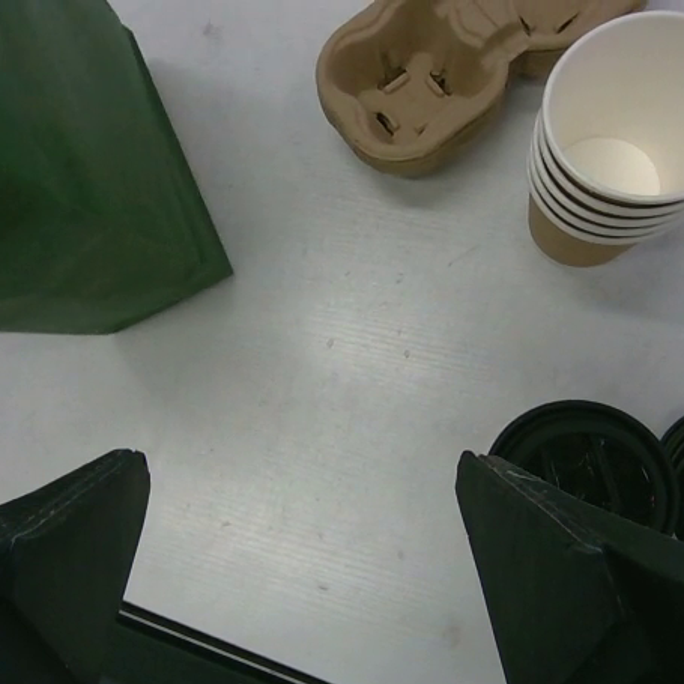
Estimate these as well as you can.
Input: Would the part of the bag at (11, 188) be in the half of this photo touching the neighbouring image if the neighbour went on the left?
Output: yes
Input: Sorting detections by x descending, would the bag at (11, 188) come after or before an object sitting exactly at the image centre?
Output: after
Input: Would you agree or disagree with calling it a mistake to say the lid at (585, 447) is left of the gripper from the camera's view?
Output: agree
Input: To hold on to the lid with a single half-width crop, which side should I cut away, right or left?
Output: left
